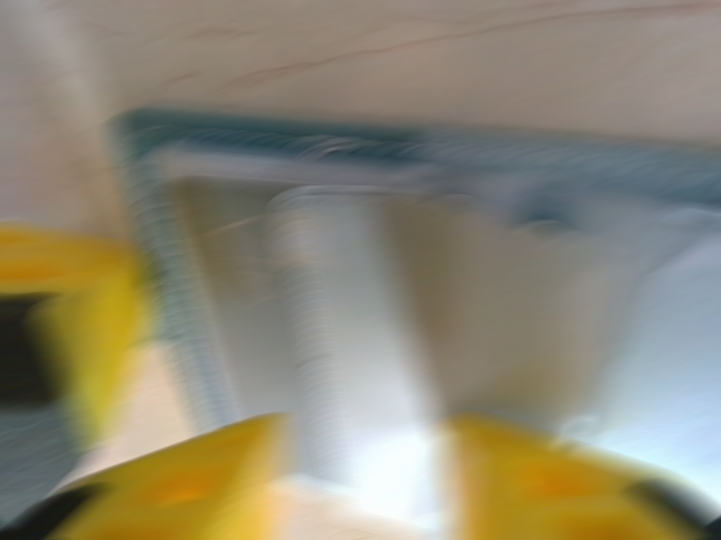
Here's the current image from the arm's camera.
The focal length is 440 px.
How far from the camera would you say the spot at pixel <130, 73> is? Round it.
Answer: Roughly 8 cm from the viewpoint.
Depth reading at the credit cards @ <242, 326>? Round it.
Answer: Close to 10 cm.
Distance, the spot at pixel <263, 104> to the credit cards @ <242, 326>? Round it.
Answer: About 5 cm, straight-line.
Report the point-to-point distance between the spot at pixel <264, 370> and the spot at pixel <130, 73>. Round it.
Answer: I get 7 cm.
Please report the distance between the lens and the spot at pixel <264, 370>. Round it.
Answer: Close to 10 cm.
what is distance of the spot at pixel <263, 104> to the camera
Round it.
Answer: About 8 cm from the camera.
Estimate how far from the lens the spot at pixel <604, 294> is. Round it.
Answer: The camera is 7 cm from the spot at pixel <604, 294>.
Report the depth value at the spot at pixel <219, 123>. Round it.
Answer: 8 cm from the camera.
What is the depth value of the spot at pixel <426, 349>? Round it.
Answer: Looks like 8 cm.
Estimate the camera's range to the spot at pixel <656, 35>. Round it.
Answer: Looks like 6 cm.
